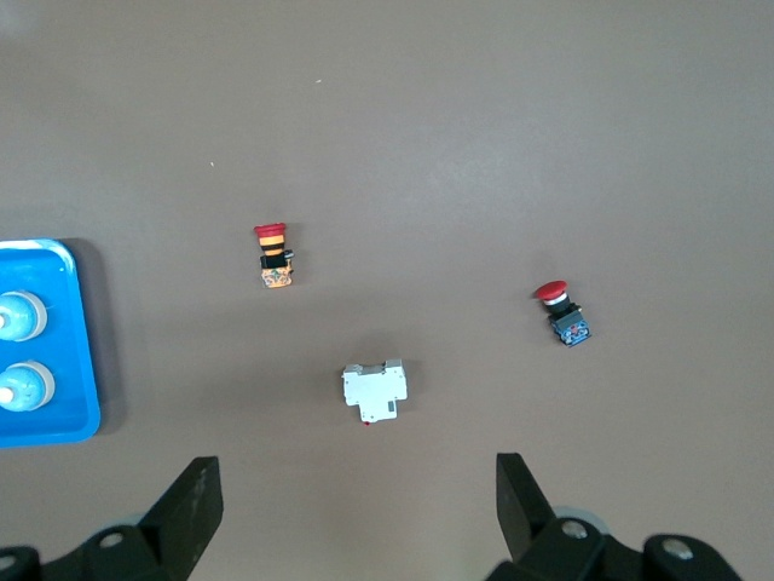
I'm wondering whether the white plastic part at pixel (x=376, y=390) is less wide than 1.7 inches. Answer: No
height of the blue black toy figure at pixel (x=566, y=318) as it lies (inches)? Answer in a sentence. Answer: In this pose, the height of the blue black toy figure at pixel (x=566, y=318) is 1.2 inches.
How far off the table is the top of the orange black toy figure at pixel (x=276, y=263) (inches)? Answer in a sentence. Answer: The top of the orange black toy figure at pixel (x=276, y=263) is 1.2 inches above the table.
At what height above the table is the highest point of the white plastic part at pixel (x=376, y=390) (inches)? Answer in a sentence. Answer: Measured up from the table, the highest point of the white plastic part at pixel (x=376, y=390) is at 1.4 inches.
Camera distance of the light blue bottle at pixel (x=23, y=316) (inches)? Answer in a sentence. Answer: Seen from the camera, the light blue bottle at pixel (x=23, y=316) lies at a depth of 22.8 inches.
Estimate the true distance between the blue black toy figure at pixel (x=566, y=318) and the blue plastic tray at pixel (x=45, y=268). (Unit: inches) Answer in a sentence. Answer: The 3D distance between the blue black toy figure at pixel (x=566, y=318) and the blue plastic tray at pixel (x=45, y=268) comes to 26.2 inches.
